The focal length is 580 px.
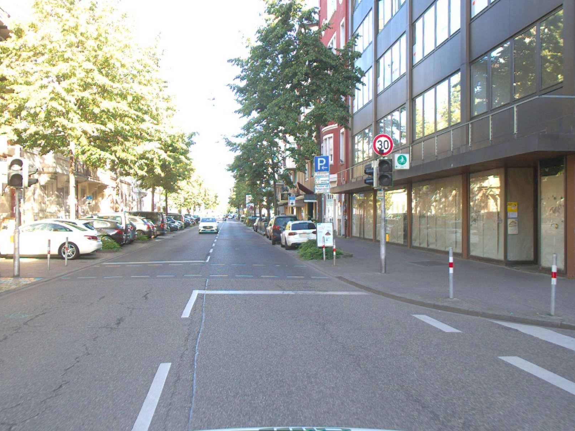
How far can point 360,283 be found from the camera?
46.7 ft

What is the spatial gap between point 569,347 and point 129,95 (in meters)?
22.3

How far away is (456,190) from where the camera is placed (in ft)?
67.8

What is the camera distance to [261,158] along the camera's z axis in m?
46.6

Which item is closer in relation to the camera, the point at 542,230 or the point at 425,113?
the point at 542,230

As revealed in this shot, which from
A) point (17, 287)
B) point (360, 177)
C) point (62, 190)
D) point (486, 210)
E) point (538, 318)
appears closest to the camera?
point (538, 318)

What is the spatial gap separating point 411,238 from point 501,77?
806 centimetres

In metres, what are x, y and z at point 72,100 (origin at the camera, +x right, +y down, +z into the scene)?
(-8.75, -4.46, 23.32)

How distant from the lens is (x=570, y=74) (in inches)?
533

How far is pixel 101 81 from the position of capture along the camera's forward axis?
2402 centimetres

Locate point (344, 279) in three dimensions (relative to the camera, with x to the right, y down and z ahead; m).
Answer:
(1.52, 1.63, 15.61)

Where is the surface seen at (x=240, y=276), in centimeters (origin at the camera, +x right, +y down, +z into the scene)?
(-130, 161, 1603)

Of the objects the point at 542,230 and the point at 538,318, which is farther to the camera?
the point at 542,230

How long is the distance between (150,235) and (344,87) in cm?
1886

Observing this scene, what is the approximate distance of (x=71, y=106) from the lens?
23.4 meters

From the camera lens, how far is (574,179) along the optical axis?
13.6 m

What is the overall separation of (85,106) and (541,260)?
2004 centimetres

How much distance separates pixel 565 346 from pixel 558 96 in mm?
8798

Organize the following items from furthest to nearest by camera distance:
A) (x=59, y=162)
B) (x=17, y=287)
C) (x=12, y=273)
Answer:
(x=59, y=162)
(x=12, y=273)
(x=17, y=287)

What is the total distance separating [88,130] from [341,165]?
793 inches

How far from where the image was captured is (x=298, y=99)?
86.5ft

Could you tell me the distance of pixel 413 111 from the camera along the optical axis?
1000 inches

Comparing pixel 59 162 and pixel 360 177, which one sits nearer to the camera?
pixel 360 177
